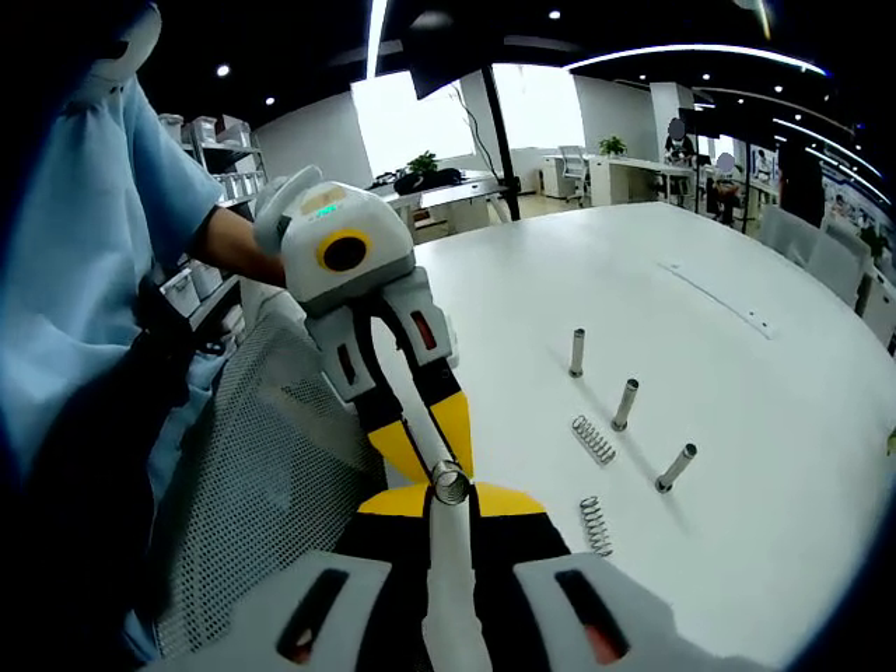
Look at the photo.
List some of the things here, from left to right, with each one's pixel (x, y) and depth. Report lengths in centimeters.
- gray mesh chair: [279, 468], 20.0 cm
- green potted plant: [426, 163], 262.6 cm
- metal pin: [451, 486], 12.1 cm
- metal pin: [576, 367], 30.3 cm
- gray mesh chair: [576, 165], 338.1 cm
- green potted plant: [611, 146], 295.1 cm
- white office desk: [612, 182], 285.1 cm
- metal pin: [619, 423], 24.1 cm
- metal pin: [664, 483], 18.0 cm

